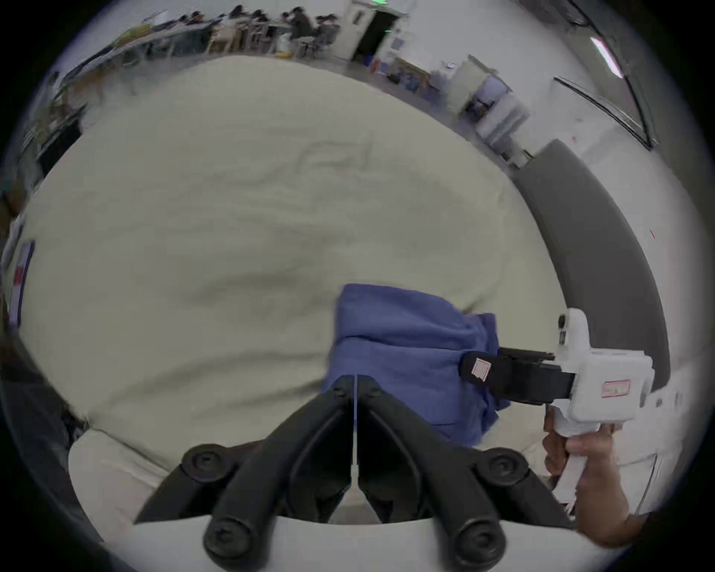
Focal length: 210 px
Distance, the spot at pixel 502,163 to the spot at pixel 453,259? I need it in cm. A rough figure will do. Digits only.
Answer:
638
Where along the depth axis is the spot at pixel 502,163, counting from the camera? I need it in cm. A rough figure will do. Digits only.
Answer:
427
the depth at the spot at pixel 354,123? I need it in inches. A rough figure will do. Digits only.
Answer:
18
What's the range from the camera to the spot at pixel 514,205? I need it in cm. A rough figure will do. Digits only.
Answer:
78
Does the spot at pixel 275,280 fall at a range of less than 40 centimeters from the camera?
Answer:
yes
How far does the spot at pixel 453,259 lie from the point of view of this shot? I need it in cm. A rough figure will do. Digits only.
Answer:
37
